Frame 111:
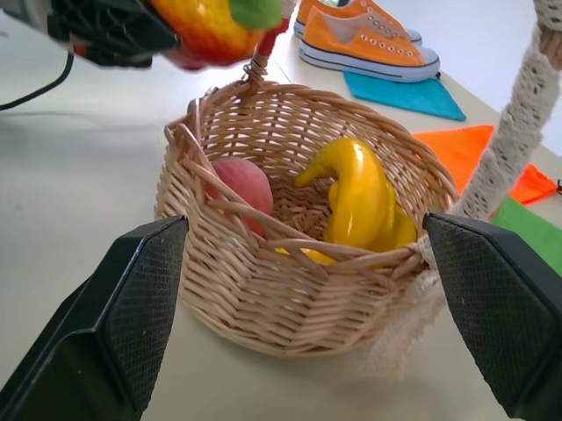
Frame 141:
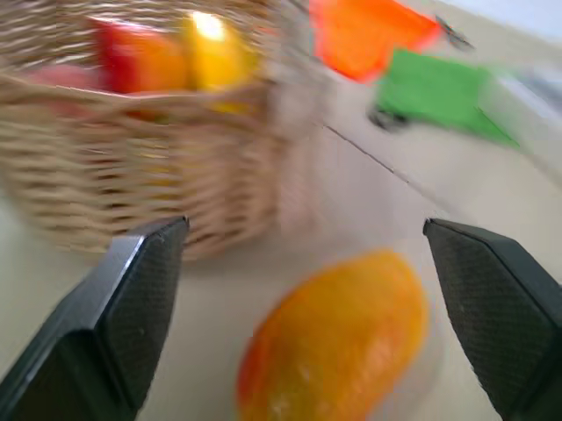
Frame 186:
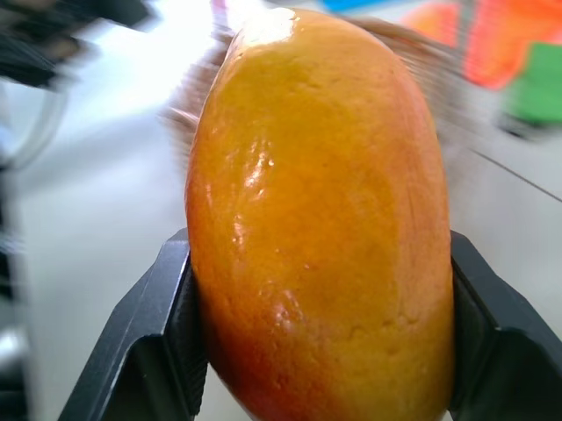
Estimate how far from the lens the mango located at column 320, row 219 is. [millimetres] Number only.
56

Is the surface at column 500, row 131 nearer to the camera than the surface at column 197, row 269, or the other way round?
surface at column 197, row 269

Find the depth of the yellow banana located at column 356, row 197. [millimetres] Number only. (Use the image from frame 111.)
236

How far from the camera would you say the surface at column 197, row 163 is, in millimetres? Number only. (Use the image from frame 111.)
173

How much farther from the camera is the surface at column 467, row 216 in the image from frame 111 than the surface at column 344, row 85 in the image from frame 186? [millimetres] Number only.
87

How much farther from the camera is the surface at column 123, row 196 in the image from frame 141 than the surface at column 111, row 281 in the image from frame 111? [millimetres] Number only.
85

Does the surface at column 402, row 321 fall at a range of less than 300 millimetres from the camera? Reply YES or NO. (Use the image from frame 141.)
YES.

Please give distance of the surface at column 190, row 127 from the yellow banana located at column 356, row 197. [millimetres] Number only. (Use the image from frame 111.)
117

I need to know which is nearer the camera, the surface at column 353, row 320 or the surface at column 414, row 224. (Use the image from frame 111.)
surface at column 353, row 320

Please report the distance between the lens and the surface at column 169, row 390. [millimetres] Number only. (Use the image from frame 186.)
60

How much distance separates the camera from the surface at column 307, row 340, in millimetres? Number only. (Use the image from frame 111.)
192

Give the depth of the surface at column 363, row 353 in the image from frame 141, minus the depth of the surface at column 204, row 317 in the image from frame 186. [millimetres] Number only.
72

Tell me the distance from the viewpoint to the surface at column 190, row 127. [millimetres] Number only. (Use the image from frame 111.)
208

